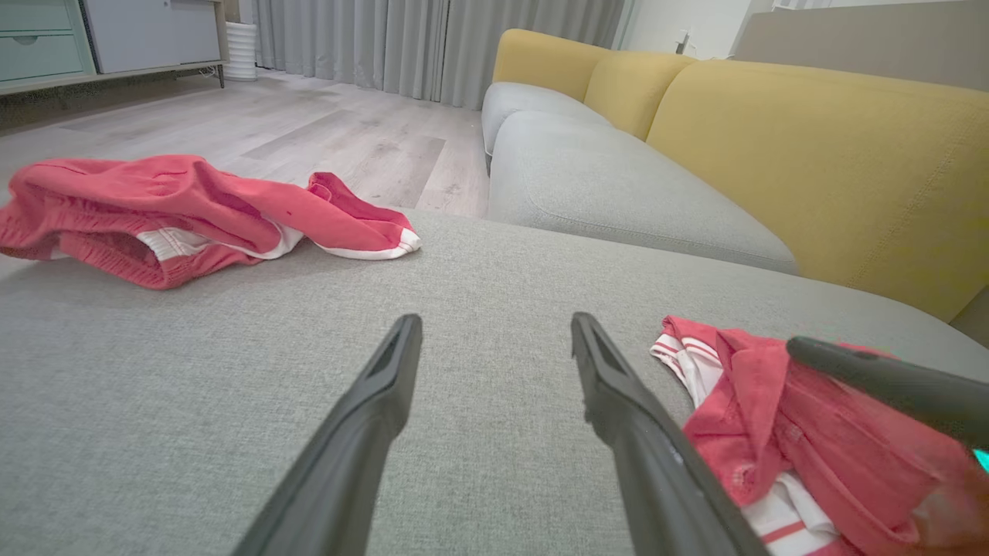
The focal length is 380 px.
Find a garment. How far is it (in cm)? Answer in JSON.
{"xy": [159, 218], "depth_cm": 23.9}
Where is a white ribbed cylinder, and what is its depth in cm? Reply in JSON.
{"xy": [238, 70], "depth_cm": 257.1}
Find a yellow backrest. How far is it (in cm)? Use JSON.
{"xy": [846, 153], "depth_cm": 69.3}
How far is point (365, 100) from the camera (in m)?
2.847
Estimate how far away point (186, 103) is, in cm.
191.8
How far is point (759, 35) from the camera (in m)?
1.417
